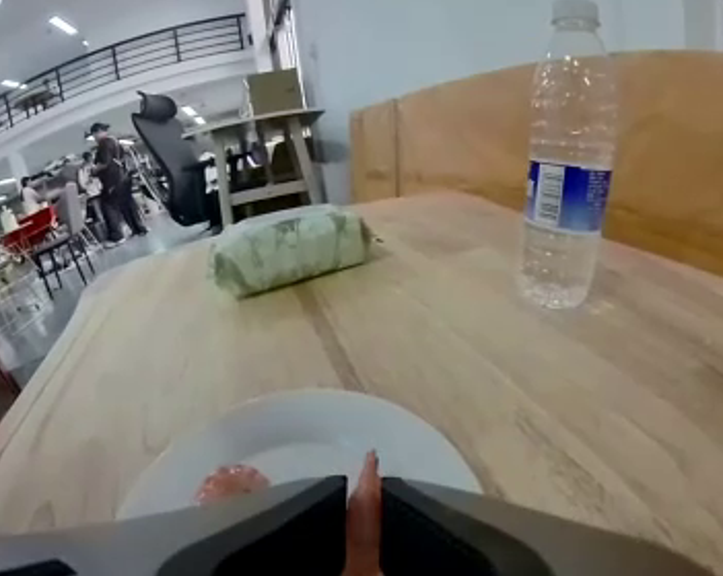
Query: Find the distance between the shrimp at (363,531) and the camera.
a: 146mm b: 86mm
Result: b
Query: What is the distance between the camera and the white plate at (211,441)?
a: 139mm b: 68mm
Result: a
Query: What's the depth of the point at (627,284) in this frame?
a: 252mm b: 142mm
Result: a
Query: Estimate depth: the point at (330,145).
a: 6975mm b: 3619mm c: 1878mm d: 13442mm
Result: c
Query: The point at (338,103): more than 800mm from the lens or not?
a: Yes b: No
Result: a
